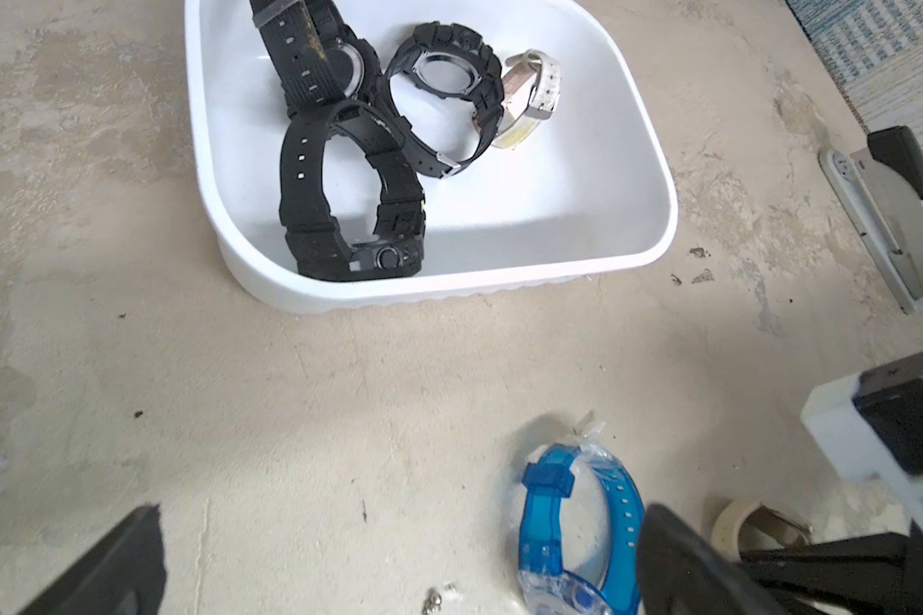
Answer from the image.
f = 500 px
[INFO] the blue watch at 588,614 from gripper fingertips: 15.7 cm
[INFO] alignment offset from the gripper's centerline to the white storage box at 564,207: right 10.4 cm, down 3.9 cm
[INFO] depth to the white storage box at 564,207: 32.3 cm
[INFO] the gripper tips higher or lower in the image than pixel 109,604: higher
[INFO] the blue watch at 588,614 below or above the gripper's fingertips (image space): below
